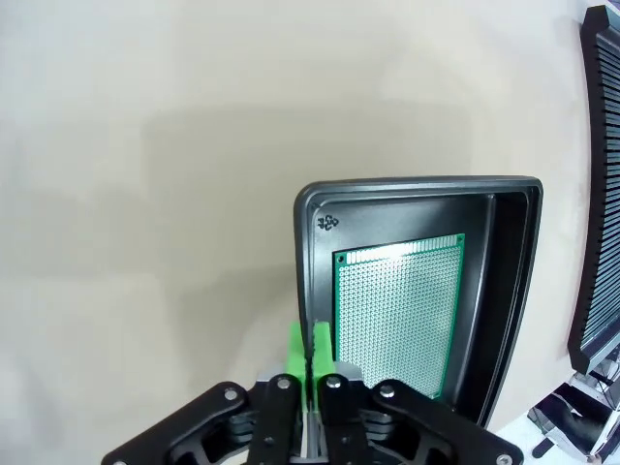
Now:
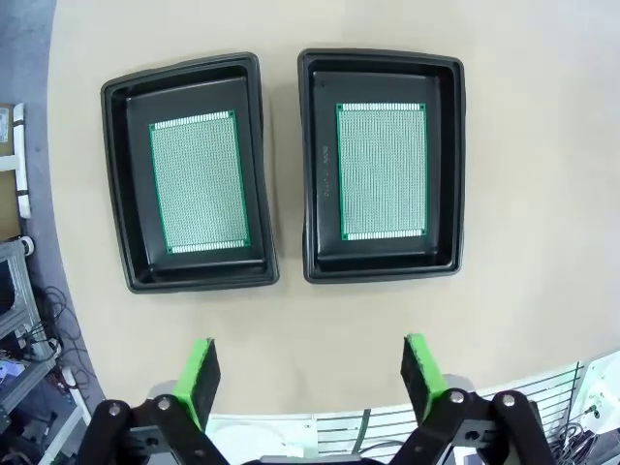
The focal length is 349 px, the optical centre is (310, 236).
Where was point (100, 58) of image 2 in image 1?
out of view
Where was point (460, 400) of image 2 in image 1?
on the gripper
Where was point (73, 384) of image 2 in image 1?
out of view
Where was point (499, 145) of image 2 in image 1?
[136, 328]
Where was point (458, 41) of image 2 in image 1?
[38, 182]
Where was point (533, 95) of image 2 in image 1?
[188, 229]
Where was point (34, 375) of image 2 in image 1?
out of view
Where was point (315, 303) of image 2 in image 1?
out of view
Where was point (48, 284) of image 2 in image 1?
out of view
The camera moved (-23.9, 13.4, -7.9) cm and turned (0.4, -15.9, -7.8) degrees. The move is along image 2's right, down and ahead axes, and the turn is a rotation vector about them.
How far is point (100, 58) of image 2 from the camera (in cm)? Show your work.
Match in image 1: out of view, so can't triangulate
Depth ≈ 25.8 cm
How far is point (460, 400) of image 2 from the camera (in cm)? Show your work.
Match in image 1: it moves with the camera, so can't triangulate
Depth ≈ 8.9 cm
